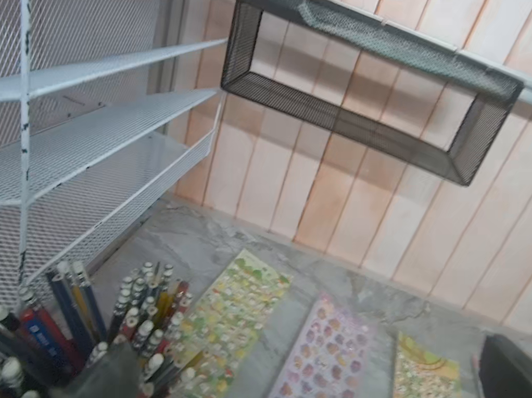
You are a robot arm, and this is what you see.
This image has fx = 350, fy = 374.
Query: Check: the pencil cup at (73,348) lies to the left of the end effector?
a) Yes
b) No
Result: a
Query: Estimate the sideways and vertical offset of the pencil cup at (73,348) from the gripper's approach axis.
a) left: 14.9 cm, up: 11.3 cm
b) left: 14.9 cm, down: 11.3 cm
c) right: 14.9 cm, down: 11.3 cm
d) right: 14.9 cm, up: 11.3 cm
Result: b
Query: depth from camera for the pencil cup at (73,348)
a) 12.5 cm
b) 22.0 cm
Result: b
